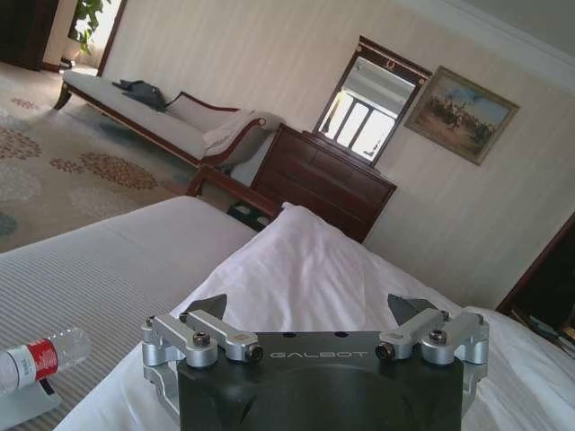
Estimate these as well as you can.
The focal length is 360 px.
For this image, determine the depth of pixel <300, 50>. Reply in plain English. -> Pixel <300, 50> sits 3.45 m from the camera.
Which is more close to camera, pixel <265, 307> or pixel <120, 84>? Reply in plain English. -> Measured from the camera, the closer of pixel <265, 307> and pixel <120, 84> is pixel <265, 307>.
In this picture, how far from the camera is pixel <527, 248>? Reply in plain English. -> In this image, the depth of pixel <527, 248> is roughly 3.43 m.
Need depth of pixel <536, 111> from the camera. Reply in plain English. -> Pixel <536, 111> lies at roughly 3.19 m from the camera.
